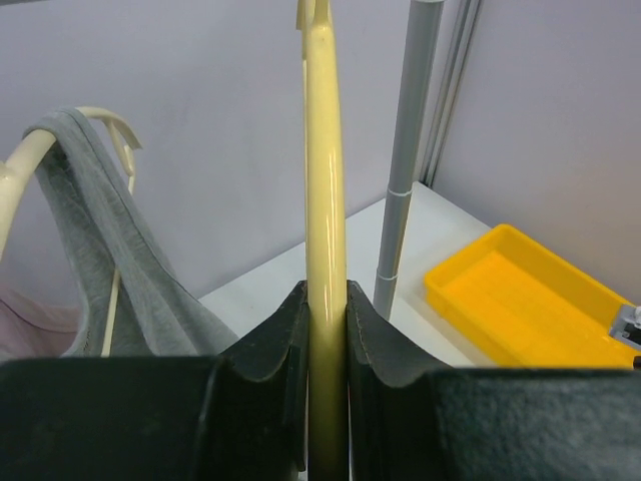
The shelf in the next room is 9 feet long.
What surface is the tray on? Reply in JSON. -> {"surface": "flat white surface"}
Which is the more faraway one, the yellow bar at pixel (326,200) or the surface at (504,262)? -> surface at (504,262)
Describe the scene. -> A pale yellow bar runs down the middle of the view, in front of dark gripper parts at the bottom. To the left, a grey cloth hangs over a curved cream-coloured rod, and to the right a yellow tray sits on a white surface. A grey pole stands behind the bar, with plain pale walls in the background.
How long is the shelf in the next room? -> 9 feet
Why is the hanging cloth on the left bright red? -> It isn't red; it's grey.
